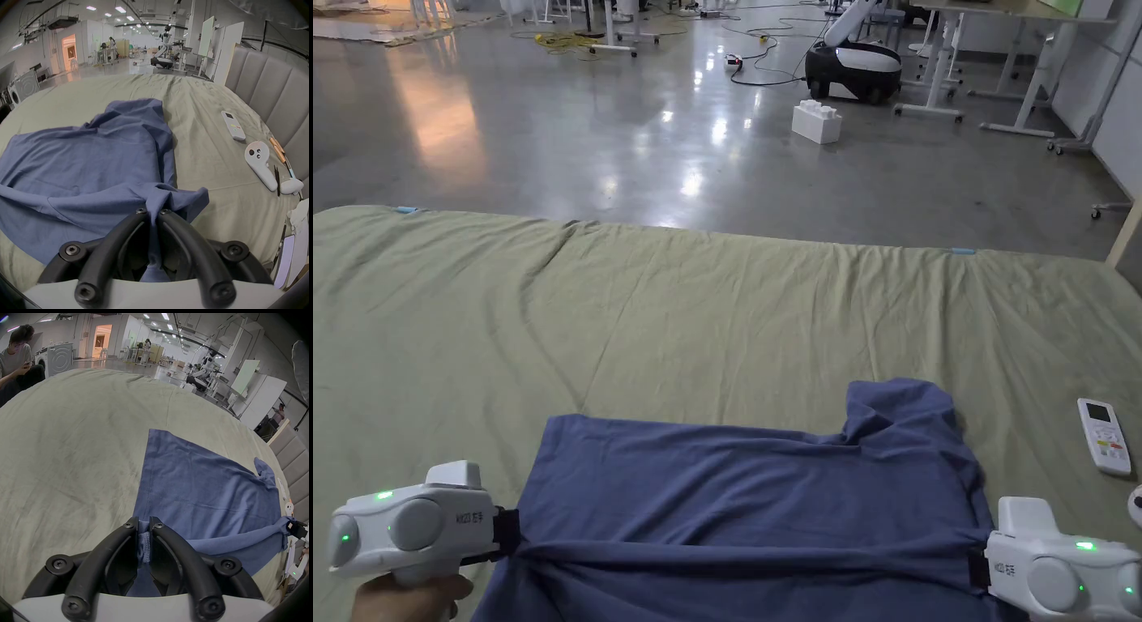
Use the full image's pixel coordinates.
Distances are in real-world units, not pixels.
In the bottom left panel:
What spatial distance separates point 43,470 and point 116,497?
0.461ft

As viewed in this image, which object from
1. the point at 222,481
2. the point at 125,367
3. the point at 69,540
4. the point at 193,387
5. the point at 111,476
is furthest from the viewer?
the point at 125,367

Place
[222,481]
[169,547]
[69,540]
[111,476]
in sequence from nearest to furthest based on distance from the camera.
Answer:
[169,547] < [69,540] < [111,476] < [222,481]

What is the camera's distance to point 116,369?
257.3 cm

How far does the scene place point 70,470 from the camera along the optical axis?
15.1 centimetres

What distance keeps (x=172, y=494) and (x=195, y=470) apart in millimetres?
81

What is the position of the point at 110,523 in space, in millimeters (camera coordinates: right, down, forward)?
(-56, 74, 130)

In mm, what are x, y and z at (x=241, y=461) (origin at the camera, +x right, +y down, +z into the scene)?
(312, -22, 335)

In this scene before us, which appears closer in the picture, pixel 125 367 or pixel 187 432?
pixel 187 432

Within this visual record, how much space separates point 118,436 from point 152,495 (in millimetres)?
135

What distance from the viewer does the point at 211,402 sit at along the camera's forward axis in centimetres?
267.5

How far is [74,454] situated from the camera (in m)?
0.168

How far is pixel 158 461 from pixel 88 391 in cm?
38.0

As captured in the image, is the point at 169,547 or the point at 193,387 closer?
the point at 169,547

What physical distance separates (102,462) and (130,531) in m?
0.134

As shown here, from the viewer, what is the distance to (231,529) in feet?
0.539

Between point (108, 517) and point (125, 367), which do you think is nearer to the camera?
point (108, 517)

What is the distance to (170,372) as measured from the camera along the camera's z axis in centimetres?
376.2

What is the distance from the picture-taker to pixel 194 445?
277mm

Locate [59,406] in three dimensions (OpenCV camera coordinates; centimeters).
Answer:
(-27.7, -18.4, 22.9)

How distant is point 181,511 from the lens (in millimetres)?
167

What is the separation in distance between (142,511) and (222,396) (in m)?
5.658

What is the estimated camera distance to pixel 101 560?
1.75 inches
